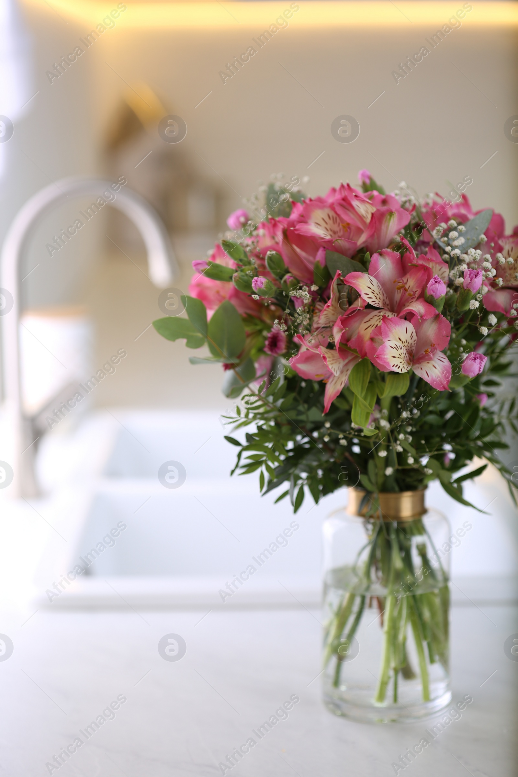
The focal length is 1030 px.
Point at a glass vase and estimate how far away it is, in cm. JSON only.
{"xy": [386, 608], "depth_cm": 78.7}
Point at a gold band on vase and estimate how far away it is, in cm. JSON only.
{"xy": [390, 504], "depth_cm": 78.3}
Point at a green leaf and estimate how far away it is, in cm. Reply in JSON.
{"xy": [226, 332], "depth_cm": 74.4}
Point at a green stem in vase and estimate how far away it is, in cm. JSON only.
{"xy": [419, 647], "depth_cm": 79.0}
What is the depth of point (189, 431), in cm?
178.0
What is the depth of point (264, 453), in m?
0.763
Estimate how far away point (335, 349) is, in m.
0.691
